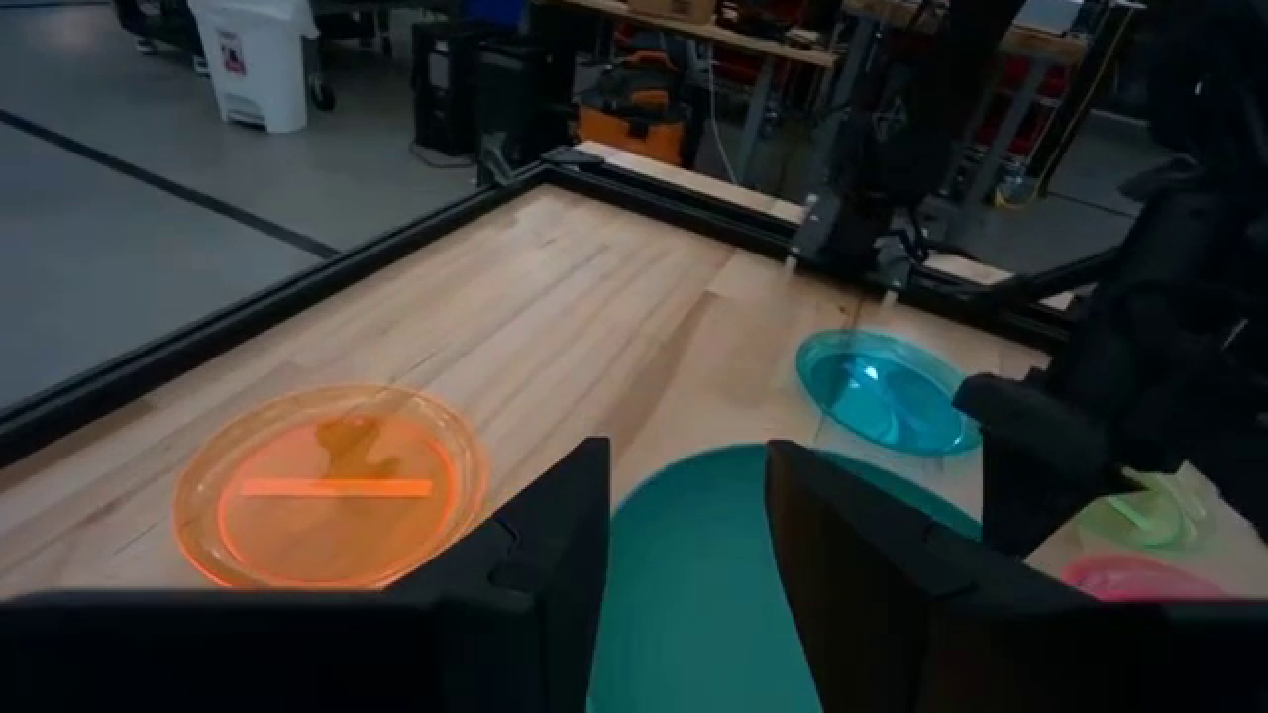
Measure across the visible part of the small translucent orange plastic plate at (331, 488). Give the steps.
Real size ≈ 16.3 cm
Opposite edges: (179, 487), (484, 487)
Apparent size = 484 − 179 = 305 px
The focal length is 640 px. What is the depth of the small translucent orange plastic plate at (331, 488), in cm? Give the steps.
Distance = focal length × real size / apparent size = 640 × 16.3 / 305 = 34.2 cm
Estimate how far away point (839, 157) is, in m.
0.651
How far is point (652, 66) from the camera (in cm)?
295.5
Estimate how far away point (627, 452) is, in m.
0.434
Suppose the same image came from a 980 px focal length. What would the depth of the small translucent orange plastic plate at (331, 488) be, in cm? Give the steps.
Distance = focal length × real size / apparent size = 980 × 16.3 / 305 = 52.4 cm
